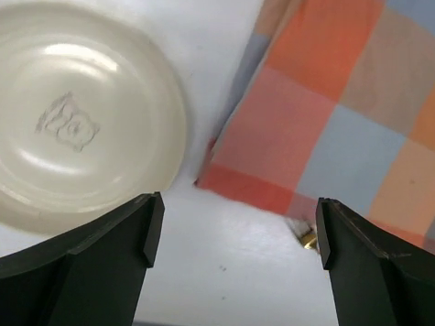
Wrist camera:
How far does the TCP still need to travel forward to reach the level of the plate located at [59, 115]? The plate located at [59, 115] is 14.6 cm ahead.
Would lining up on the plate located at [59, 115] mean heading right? No
